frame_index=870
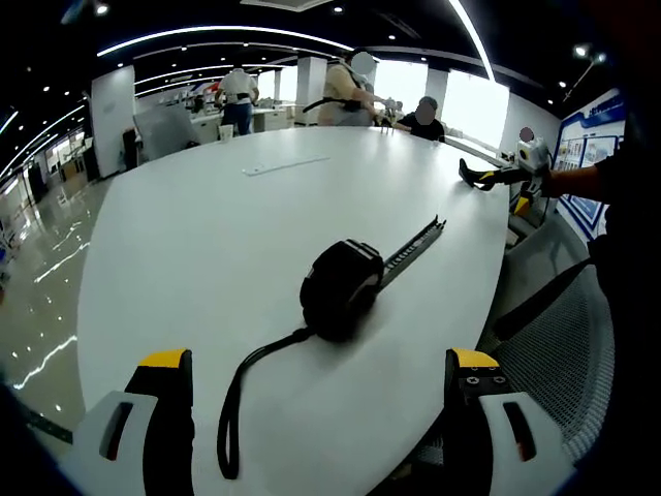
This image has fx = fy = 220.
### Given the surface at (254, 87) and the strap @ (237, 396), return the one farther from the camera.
The surface at (254, 87).

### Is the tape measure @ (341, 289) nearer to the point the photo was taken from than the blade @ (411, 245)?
Yes.

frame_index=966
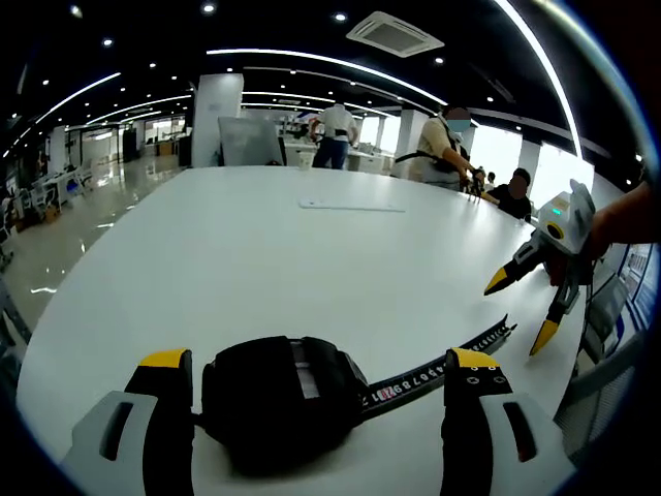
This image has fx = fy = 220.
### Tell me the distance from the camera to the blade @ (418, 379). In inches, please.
Roughly 6.0 inches.

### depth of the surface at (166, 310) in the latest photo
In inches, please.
Roughly 7.2 inches.

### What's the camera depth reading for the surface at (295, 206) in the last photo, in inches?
Roughly 20.0 inches.

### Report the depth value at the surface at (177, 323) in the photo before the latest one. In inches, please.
Roughly 7.9 inches.

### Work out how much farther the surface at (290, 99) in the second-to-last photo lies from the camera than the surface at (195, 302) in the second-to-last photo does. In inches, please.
Roughly 186.4 inches.

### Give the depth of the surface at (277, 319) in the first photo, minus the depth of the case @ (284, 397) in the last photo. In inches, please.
6.3 inches.

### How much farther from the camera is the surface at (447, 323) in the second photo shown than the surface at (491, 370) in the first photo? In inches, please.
6.2 inches.

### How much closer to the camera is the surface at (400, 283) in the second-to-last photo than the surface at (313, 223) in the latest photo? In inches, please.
6.0 inches.

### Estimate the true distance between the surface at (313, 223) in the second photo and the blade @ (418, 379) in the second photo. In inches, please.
Roughly 13.5 inches.

